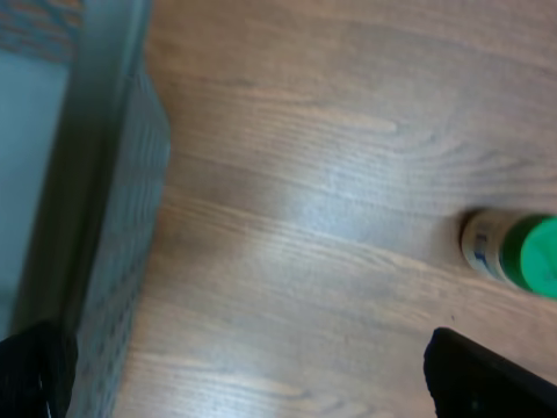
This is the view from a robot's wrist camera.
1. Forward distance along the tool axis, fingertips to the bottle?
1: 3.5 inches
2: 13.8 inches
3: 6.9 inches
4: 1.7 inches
3: 6.9 inches
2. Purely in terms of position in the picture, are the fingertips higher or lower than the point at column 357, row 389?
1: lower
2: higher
2: higher
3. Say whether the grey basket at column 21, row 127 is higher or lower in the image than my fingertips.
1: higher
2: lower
1: higher
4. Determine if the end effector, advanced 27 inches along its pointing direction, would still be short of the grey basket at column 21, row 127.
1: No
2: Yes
1: No
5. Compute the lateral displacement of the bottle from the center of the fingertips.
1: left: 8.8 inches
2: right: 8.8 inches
2: right: 8.8 inches
